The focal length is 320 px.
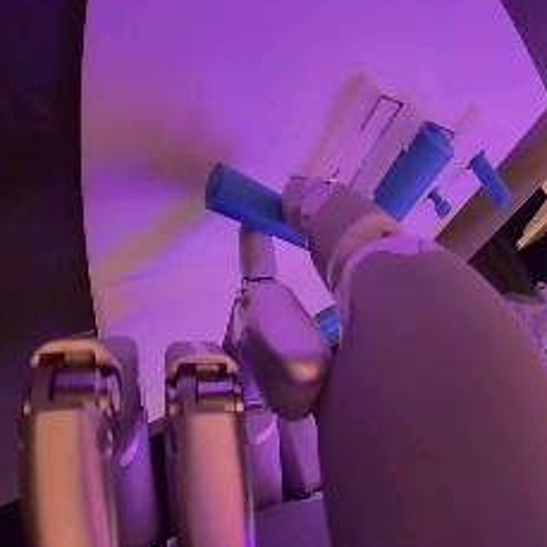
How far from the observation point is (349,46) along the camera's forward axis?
11.9 centimetres

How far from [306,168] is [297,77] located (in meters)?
0.05

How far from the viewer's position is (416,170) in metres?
0.16

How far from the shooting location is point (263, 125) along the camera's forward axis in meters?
0.13

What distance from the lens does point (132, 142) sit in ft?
0.35

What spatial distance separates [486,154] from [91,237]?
0.32 meters

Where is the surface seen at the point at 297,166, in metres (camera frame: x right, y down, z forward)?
(0.011, -0.044, 0.160)

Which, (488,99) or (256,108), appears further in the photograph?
(488,99)

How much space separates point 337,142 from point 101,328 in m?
0.15

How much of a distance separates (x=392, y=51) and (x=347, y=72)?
2.5cm

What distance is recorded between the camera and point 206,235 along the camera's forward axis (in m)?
0.17

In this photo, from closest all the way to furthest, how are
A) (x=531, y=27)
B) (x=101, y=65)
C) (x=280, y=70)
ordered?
(x=101, y=65) < (x=280, y=70) < (x=531, y=27)

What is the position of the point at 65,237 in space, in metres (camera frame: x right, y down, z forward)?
(-0.089, -0.013, 0.124)

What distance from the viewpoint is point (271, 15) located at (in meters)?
0.10

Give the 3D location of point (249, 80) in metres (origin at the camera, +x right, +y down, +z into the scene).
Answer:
(-0.010, -0.057, 0.112)

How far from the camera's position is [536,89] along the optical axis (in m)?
0.21

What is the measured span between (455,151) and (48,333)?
29.3cm

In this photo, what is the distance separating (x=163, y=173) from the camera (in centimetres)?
12.4

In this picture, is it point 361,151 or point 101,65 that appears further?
point 361,151

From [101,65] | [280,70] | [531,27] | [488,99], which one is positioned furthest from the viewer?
[488,99]

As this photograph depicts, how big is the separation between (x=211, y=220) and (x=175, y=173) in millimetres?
35

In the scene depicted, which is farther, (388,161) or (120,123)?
(388,161)

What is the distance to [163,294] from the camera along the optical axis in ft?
0.60
